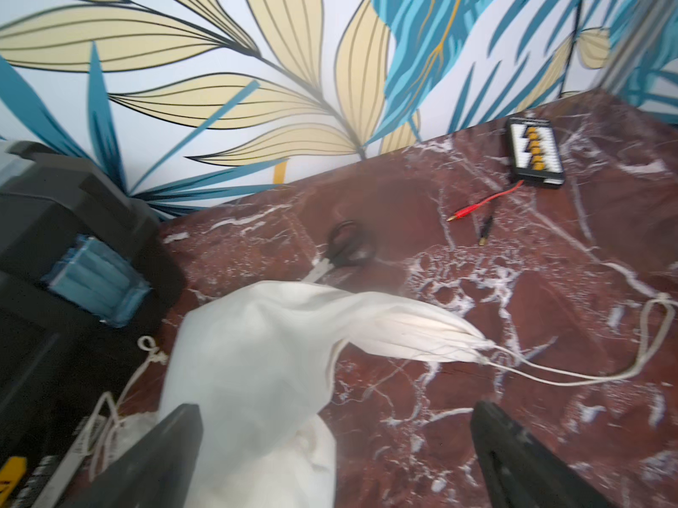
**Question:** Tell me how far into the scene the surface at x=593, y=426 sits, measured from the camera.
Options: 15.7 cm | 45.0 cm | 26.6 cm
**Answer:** 26.6 cm

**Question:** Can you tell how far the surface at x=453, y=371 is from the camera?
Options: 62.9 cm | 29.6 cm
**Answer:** 29.6 cm

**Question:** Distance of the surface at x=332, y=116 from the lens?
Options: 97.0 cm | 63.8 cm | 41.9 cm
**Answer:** 41.9 cm

